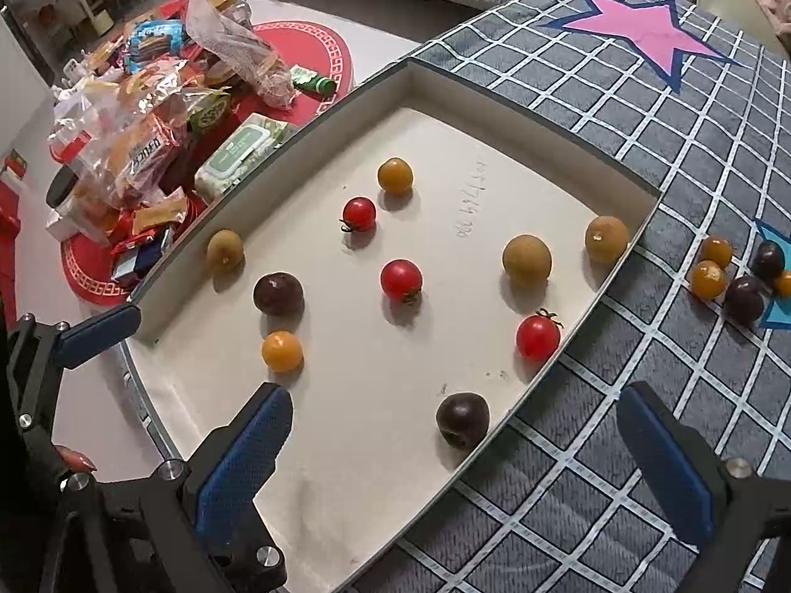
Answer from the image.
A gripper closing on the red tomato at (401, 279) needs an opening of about 0.021 m.
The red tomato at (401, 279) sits 0.194 m from the camera.
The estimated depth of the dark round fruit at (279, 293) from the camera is 0.192 m.
